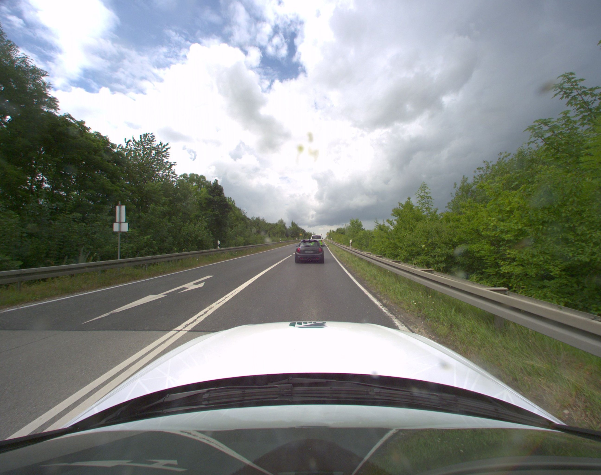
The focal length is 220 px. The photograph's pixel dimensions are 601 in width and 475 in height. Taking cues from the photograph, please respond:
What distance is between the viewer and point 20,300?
18.2 feet

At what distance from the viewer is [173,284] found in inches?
296

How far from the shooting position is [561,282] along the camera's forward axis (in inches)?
152

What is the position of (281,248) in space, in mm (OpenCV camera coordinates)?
(-3444, 1716, 33233)

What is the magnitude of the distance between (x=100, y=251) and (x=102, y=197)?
790cm

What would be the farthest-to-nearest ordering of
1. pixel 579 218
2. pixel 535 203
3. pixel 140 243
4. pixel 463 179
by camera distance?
pixel 463 179 → pixel 140 243 → pixel 535 203 → pixel 579 218

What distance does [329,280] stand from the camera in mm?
8147

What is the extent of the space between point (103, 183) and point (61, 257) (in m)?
7.63

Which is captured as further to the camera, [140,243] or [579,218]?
[140,243]

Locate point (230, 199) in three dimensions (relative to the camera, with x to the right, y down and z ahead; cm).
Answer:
(-1550, -759, 4718)

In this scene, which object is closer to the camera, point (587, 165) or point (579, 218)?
point (579, 218)

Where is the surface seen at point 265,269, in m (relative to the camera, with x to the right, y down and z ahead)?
(-1.87, 1.57, 10.67)

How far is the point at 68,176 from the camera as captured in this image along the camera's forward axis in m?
13.8

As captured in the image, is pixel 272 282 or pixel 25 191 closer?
pixel 272 282

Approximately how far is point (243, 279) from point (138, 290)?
10.2 feet

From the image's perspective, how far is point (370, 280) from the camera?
24.9ft

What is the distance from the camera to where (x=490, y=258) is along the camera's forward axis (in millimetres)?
5655

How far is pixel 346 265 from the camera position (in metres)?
12.2

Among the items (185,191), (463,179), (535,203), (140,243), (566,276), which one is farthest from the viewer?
(185,191)

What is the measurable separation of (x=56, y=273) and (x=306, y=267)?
882 cm

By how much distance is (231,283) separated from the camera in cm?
756

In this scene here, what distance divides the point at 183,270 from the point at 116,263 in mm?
2637

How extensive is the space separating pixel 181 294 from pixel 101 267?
3929 millimetres
